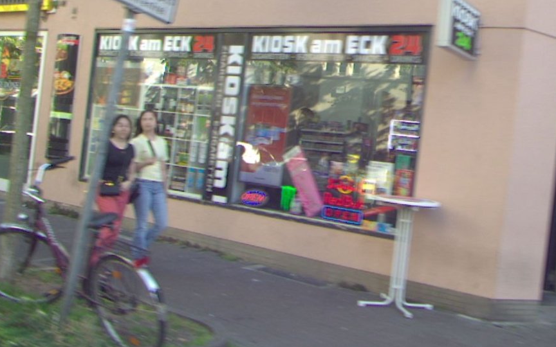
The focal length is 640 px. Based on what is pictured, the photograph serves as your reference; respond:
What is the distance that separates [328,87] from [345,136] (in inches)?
44.2

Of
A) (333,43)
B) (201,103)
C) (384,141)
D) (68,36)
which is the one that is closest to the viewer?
(333,43)

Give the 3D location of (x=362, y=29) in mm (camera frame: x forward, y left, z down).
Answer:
(7253, -980, -1597)

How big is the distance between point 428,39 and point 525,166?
1.70 metres

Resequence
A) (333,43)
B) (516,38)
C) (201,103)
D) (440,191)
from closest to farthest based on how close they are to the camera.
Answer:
(516,38)
(440,191)
(333,43)
(201,103)

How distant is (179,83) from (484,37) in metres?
4.52

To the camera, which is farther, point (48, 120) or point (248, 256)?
point (48, 120)

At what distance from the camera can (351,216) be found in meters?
7.31

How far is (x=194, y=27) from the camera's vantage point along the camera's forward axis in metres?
9.01

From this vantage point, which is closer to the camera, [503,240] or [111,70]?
[503,240]

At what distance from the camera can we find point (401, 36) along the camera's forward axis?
7.01 metres

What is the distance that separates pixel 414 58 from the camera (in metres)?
6.87

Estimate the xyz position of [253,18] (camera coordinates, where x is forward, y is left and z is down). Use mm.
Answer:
(8373, 297, -1945)

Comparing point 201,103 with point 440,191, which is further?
point 201,103

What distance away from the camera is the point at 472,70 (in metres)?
6.45

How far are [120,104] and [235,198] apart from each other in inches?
102

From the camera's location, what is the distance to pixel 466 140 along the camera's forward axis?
645cm

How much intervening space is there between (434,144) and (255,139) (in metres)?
2.58

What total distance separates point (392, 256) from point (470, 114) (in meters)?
1.72

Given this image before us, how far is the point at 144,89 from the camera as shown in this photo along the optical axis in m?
9.67

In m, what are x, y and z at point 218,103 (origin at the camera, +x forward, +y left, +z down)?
(8.62, 0.77, -0.90)

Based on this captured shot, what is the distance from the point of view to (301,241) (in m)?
7.70

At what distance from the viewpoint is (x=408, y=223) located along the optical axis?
6361 millimetres
